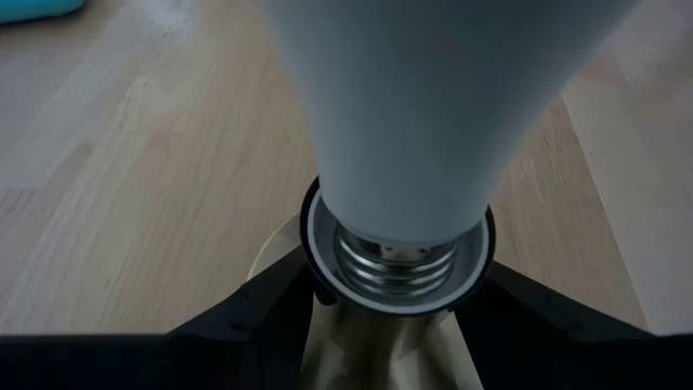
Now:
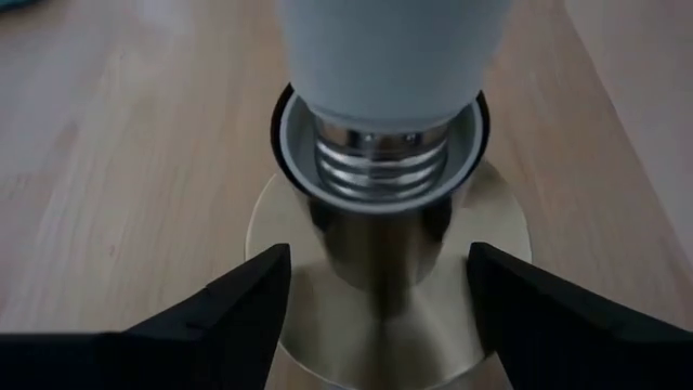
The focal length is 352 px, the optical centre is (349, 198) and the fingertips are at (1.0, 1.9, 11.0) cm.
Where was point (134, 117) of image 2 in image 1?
[148, 148]
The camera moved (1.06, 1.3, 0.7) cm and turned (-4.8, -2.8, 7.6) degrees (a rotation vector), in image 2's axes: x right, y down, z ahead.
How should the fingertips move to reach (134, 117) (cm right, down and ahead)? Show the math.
Match in image 1: (148, 148)
Lens distortion: small
With the camera's turn undone = (148, 148) rotated by (4.8, 2.8, -7.6) degrees = (161, 145)
Parallax in y = 145 - 117 = 28 px
Pixels from centre = 145 - 198 = -53 px
Depth = (focal length * move down - pixels from centre * move ahead) / parallax = (352 * 1.3 - (-53) * 0.7) / 28 = (457.6 - (-37.1)) / 28 = 494.7 / 28 = 17.7 cm
Right of the camera = (x - centre x) * depth / focal length = (134 - 349) * 17.7 / 352 = -10.8 cm
Down from the camera = (y - centre y) * depth / focal length = (117 - 198) * 17.7 / 352 = -4.1 cm
Offset = (right, down, depth) - fingertips = (-10.8, -4.1, 17.7) - (1.0, 1.9, 11.0) = (-11.8, -6.0, 6.7) cm
Between the fingers? no
